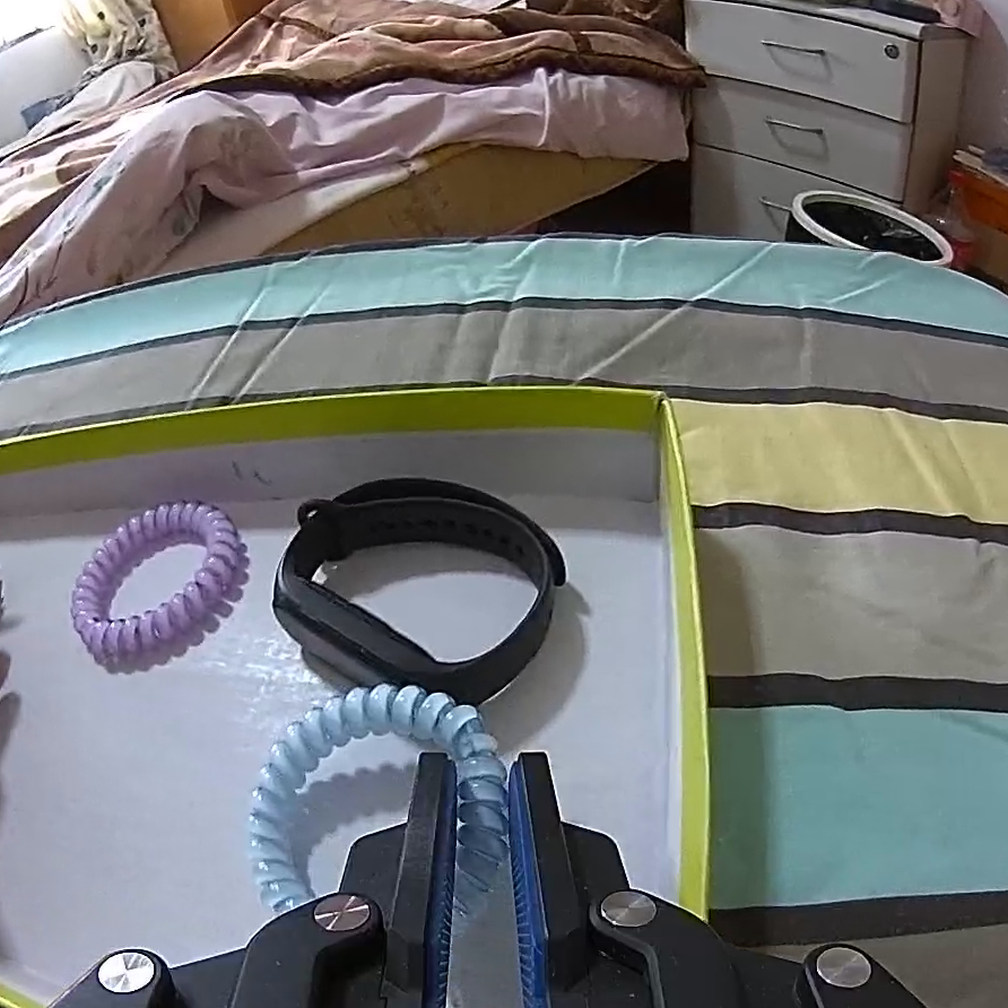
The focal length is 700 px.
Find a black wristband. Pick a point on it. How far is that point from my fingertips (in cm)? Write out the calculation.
Where the fingertips would meet: at (480, 793), depth ~ 12.9 cm
Black wristband: at (382, 513), depth ~ 16.5 cm
Ahead = object depth - fingertip depth = 16.5 - 12.9 = 3.6 cm
Right of the fingertips ~ -2.3 cm
Down from the fingertips ~ -5.8 cm
Straight-line distance = sqrt(ahead**2 + right**2 + down**2) = sqrt(3.6**2 + (-2.3)**2 + (-5.8)**2) = 7.2 cm
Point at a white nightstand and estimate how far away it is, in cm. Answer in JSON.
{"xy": [816, 95], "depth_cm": 74.2}
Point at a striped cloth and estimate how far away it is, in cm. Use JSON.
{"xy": [966, 753], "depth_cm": 12.2}
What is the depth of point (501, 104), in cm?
74.7
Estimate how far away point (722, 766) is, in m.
0.133
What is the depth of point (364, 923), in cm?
7.3
